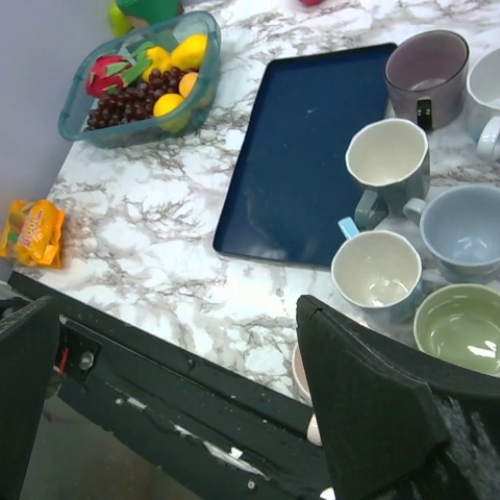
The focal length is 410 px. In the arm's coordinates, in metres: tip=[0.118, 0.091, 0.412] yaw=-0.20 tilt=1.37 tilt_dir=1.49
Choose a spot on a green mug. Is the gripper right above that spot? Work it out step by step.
Green mug: pixel (467, 325)
Where the gripper would land: (369, 405)
Gap right in the picture ≈ 0.114 m
Gap up in the picture ≈ 0.068 m
Picture right, in the arm's axes = (cos(yaw), sin(yaw)) = (cos(-0.20), sin(-0.20)) = (0.980, -0.199)
Picture up, in the arm's axes = (-sin(yaw), cos(yaw)) = (0.199, 0.980)
Move = gap right × picture right + gap up × picture up = 0.114 × (0.980, -0.199) + 0.068 × (0.199, 0.980) = (0.125, 0.044) m
Target = tip + move = (0.118, 0.091) + (0.125, 0.044) = (0.243, 0.135) m
Length of the move = √(0.125² + 0.044²) = 0.133 m
Lined up (within 0.02 m)? 0.133 ≥ 0.02, so no
